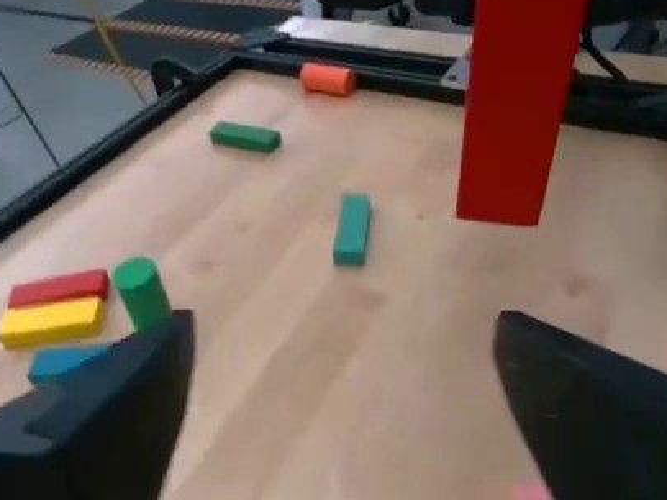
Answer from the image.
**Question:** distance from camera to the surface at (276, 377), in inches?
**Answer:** The depth is 13.7 in.

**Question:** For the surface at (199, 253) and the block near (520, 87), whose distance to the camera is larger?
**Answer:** The surface at (199, 253), it's more distant.

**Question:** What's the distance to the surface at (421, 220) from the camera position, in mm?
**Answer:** Its depth is about 456 mm.

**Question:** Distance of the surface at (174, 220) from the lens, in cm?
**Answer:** I'd say 47.9 cm.

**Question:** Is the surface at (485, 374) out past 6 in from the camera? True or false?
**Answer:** True

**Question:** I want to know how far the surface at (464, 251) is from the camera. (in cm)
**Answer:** Around 42.4 cm.

